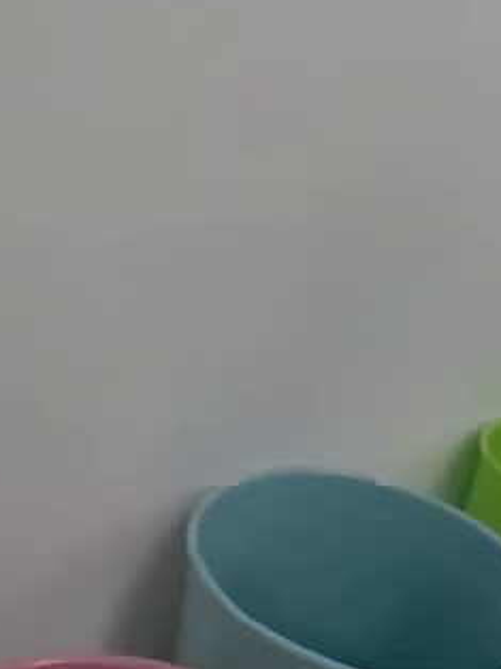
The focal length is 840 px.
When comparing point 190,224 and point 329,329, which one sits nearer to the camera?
point 190,224

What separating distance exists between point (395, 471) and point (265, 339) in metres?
0.161

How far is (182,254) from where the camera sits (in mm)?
357

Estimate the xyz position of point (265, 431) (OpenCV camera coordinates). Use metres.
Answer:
(0.007, 0.050, 0.430)

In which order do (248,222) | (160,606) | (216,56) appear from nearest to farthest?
(216,56) → (248,222) → (160,606)

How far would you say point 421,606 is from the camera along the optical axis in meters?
0.454

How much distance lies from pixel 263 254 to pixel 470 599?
206mm

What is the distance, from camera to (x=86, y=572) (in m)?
0.389

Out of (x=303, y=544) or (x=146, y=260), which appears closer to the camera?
(x=146, y=260)

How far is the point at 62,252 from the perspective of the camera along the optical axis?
320 mm

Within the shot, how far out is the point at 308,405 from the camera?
443 millimetres

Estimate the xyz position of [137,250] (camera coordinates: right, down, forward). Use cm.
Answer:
(-4.7, -3.4, 34.2)

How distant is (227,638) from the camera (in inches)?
13.16

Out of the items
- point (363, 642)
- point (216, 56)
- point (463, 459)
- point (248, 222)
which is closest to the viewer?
point (216, 56)

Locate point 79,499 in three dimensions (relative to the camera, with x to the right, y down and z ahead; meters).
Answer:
(-0.076, 0.074, 0.370)

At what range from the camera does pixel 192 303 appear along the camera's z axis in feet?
1.214

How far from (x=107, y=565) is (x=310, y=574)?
0.126m

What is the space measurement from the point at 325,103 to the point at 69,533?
224 mm

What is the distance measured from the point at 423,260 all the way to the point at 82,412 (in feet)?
0.685

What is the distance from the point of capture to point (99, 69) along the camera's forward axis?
0.304 meters

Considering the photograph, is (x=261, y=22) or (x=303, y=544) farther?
(x=303, y=544)

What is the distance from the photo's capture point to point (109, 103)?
31.1 cm

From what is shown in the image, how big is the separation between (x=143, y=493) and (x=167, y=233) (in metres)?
0.126
